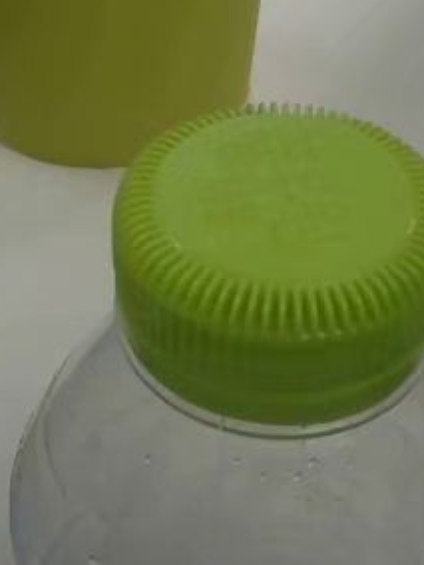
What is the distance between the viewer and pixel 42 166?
40.2 cm

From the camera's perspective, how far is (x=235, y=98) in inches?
16.53

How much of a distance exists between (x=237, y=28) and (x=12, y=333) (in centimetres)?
18.4

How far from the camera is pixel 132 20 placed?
340mm

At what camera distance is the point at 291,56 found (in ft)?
1.57

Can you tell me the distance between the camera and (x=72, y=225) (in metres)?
0.37

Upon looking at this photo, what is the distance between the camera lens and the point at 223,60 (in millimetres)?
387

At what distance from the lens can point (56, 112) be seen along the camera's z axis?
0.38 metres

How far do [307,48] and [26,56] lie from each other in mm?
200

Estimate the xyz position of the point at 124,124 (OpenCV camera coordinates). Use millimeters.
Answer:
(-43, -78, 383)

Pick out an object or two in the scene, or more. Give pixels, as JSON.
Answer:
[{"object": "lime-green cap", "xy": [281, 247]}]

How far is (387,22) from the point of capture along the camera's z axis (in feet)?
1.67

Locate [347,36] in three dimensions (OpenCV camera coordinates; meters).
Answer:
(0.087, -0.158, 0.495)
